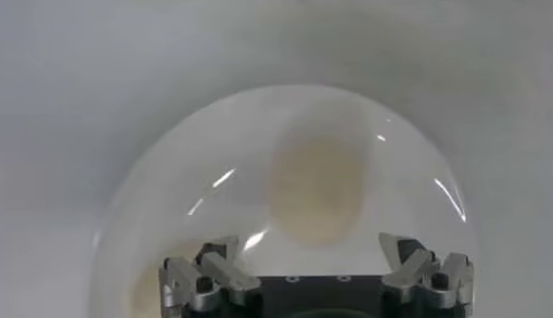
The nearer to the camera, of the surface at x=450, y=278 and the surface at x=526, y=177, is the surface at x=450, y=278.
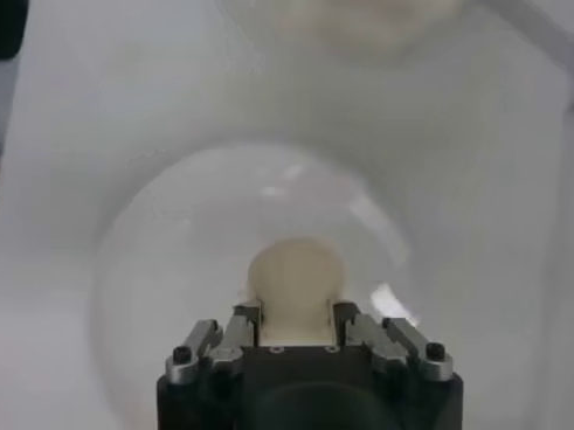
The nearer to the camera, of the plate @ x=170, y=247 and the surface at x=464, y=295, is the plate @ x=170, y=247.
